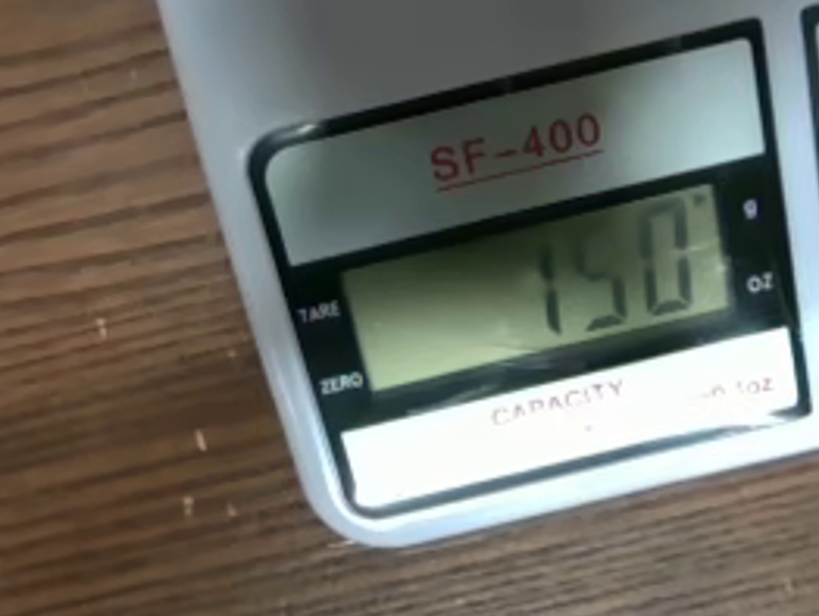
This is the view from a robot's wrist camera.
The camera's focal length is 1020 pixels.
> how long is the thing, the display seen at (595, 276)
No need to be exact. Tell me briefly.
Around 2 inches long.
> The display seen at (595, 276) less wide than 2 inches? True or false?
true
